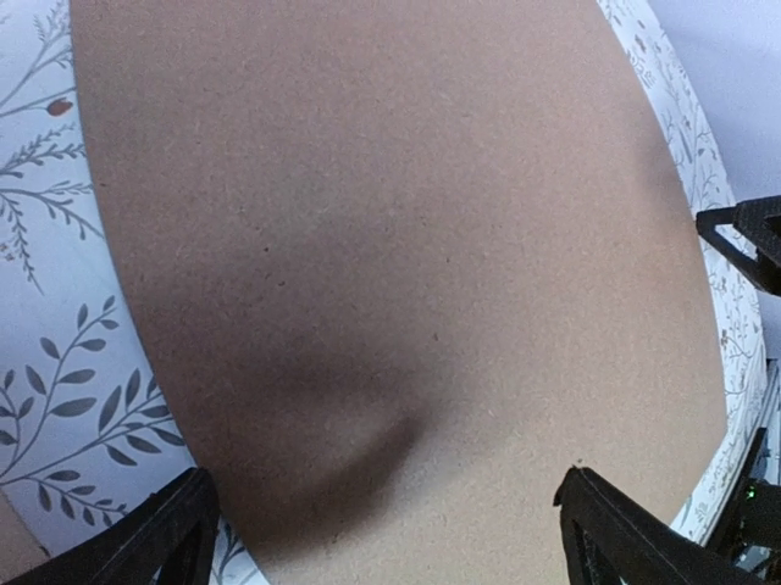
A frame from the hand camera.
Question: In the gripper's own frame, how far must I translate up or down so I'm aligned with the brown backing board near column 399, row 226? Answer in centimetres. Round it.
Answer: Move the gripper 5 cm up.

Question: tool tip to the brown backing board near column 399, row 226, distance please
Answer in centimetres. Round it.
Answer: 8 cm in a straight line.

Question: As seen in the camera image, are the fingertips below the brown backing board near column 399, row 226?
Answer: Yes.

